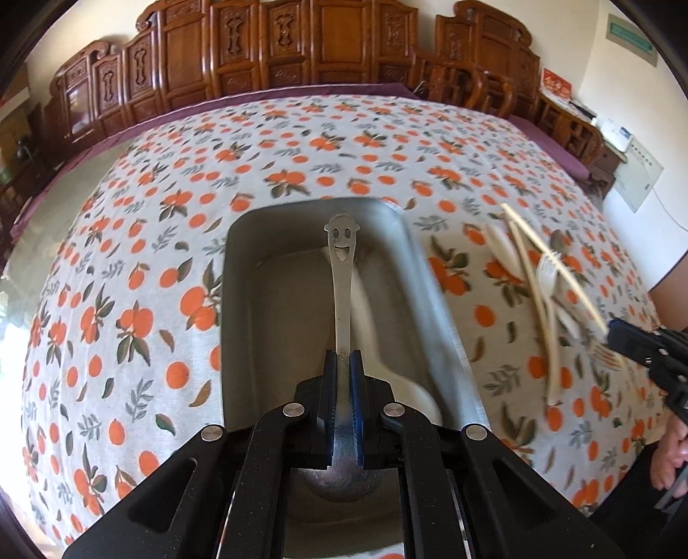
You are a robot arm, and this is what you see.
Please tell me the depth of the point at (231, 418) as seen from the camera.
Close to 11.1 centimetres.

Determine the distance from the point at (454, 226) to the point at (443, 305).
I'd say 15.2 centimetres.

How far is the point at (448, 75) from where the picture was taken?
It's 64.6 centimetres away.

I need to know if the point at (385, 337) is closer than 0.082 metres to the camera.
nope

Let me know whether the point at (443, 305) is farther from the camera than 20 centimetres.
nope

